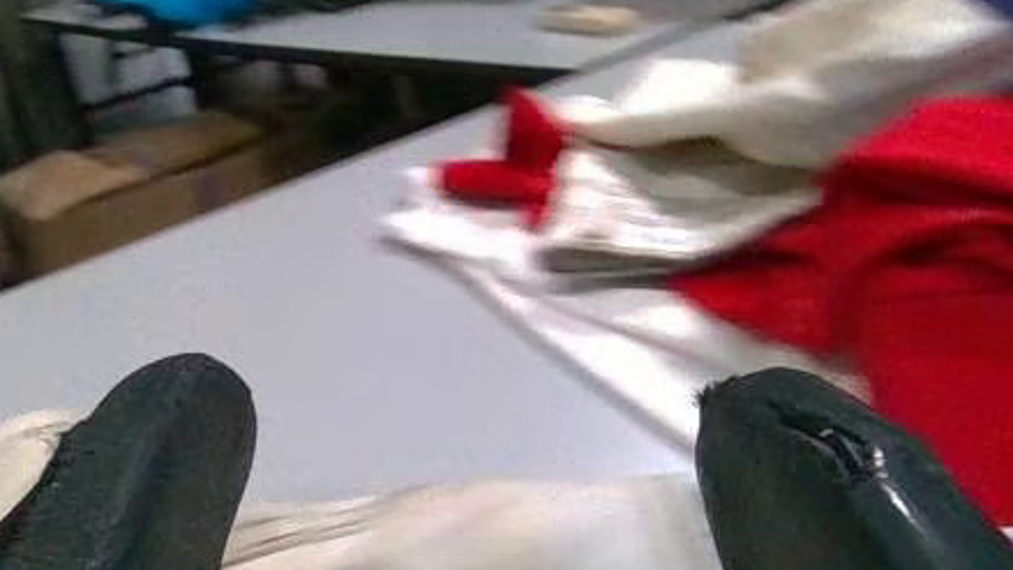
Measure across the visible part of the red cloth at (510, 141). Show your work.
Physical span ≈ 7.0 cm
Edge pixels: (488, 202), (528, 93)
Span in the image = √((528 - 488)² + (202 - 93)²) = 116 px
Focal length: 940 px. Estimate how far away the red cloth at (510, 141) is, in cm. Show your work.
Depth = focal length × physical span / span in the image = 940 × 7.0 / 116 = 56.7 cm
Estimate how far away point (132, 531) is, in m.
0.067
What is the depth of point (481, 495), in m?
0.204
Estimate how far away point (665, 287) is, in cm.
44.7
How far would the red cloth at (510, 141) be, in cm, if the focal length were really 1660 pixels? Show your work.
Depth = focal length × physical span / span in the image = 1660 × 7.0 / 116 = 100.2 cm
